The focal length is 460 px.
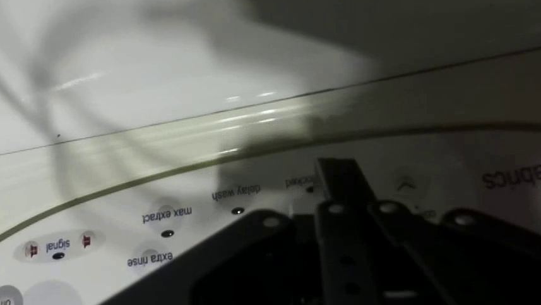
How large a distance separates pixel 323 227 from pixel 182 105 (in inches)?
5.26

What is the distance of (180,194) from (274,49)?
8.4 centimetres

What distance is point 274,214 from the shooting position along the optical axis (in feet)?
0.399

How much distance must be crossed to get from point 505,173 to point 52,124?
0.724 feet

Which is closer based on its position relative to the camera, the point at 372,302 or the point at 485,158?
the point at 372,302

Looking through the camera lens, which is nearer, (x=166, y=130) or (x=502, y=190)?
(x=502, y=190)

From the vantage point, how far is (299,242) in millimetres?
123

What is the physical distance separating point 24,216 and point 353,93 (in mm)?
178

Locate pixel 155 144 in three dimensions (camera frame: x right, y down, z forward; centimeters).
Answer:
(-5.9, -0.4, 23.6)

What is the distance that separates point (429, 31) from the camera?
0.211 m

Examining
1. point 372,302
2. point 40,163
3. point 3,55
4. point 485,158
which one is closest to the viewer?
point 372,302

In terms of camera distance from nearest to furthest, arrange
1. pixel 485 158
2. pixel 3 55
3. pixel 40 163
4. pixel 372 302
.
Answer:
pixel 372 302, pixel 3 55, pixel 485 158, pixel 40 163

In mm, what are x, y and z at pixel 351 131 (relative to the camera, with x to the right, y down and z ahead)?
(40, -11, 229)

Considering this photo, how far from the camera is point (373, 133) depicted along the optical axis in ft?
0.745

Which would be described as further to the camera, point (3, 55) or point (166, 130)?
point (166, 130)

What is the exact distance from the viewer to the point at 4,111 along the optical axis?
0.223 meters

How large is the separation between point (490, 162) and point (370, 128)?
5.6cm

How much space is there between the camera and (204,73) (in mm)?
216

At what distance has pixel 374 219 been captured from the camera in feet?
0.409

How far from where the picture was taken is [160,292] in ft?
0.309

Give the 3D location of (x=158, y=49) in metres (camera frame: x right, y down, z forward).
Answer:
(-0.050, -0.046, 0.204)

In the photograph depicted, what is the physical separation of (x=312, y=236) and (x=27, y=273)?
169 millimetres

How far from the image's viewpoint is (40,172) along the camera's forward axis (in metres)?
0.239
